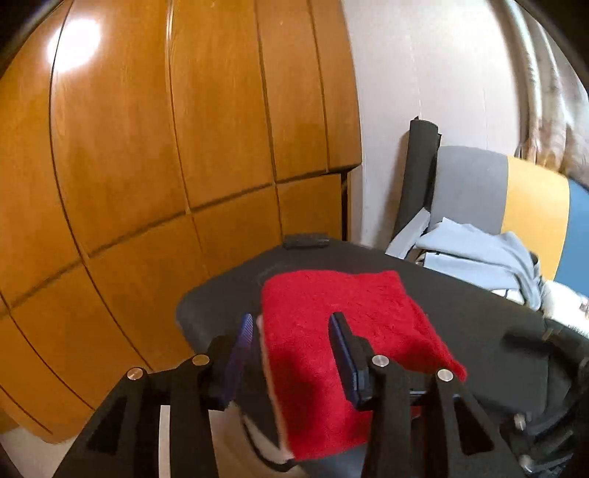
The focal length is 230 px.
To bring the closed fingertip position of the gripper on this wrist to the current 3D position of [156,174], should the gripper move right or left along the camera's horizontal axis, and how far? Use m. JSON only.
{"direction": "left", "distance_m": 0.382}

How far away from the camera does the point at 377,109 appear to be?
1.033 meters

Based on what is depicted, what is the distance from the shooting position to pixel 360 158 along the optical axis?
1259 millimetres

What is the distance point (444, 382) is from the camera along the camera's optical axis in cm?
6.2

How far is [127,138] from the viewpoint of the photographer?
43.6 cm

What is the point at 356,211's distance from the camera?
1383mm

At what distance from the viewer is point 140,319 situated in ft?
2.067

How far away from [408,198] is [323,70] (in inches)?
29.95

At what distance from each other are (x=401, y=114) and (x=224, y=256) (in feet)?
3.828

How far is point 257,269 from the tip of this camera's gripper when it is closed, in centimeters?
56.2

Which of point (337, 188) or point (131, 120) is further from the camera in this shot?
point (337, 188)

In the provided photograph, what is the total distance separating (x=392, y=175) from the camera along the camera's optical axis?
1.177 meters

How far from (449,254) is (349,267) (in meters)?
0.430

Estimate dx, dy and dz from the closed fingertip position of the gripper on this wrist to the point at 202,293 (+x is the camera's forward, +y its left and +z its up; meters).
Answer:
(0.468, 0.243, -0.071)

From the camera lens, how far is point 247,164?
29.80 inches

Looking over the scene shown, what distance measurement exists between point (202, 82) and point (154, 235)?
0.503 m

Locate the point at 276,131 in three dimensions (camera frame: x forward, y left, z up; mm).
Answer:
(790, 49, 483)

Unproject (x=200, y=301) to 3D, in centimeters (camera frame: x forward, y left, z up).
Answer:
(56.8, 23.9, -12.3)

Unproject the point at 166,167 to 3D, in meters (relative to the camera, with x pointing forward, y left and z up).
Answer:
(0.557, 0.359, 0.259)

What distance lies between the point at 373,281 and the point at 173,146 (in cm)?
63.0

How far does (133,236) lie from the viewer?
21.71 inches

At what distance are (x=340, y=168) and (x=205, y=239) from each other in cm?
81.6

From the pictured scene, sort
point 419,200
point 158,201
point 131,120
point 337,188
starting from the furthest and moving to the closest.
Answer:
point 337,188 → point 419,200 → point 158,201 → point 131,120

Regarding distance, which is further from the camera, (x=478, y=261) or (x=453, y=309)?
(x=478, y=261)

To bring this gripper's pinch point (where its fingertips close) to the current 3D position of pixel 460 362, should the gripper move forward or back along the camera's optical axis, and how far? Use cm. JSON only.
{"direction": "forward", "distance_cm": 17.9}

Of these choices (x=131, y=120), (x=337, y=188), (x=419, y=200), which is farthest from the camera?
(x=337, y=188)

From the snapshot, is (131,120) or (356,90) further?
(356,90)
